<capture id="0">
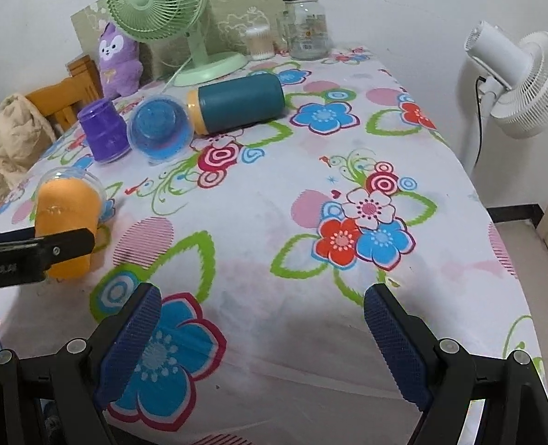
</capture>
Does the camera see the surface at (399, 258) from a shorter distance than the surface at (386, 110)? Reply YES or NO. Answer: YES
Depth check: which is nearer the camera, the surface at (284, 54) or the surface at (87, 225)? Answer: the surface at (87, 225)
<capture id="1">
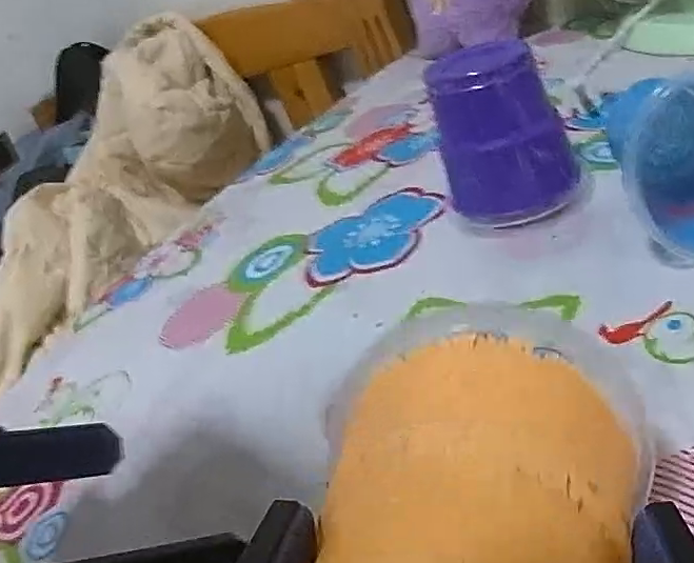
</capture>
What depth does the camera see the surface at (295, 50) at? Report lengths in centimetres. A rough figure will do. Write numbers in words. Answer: eighty-four centimetres
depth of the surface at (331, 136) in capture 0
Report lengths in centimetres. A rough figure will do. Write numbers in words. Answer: twenty-eight centimetres
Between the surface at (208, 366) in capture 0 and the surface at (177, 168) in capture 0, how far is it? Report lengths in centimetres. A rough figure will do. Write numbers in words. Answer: twenty-two centimetres
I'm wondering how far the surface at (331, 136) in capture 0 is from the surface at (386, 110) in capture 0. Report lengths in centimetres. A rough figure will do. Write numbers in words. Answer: nine centimetres
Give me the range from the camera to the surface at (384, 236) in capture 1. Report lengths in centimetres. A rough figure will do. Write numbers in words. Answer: thirty-five centimetres
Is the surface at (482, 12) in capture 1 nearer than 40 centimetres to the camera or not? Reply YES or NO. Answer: NO
